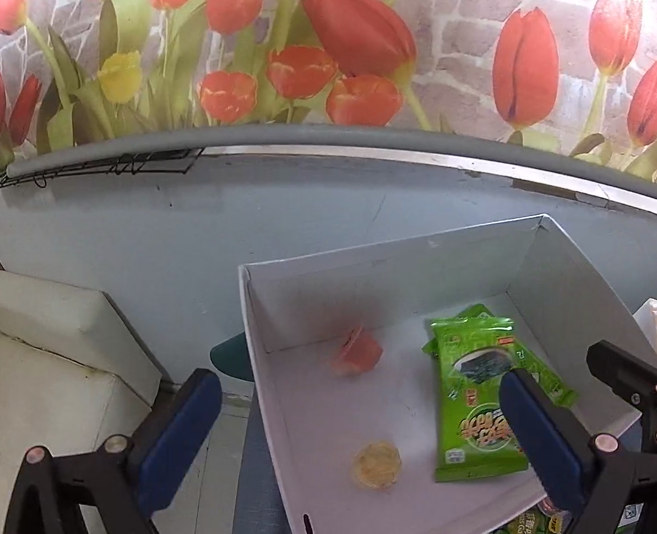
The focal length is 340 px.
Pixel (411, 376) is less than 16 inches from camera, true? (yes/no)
yes

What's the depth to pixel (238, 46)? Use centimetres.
21 centimetres

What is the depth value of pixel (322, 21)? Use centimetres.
19 centimetres

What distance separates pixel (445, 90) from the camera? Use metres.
0.22 metres

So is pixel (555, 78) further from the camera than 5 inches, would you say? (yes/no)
yes

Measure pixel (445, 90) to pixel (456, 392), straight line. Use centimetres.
24 centimetres

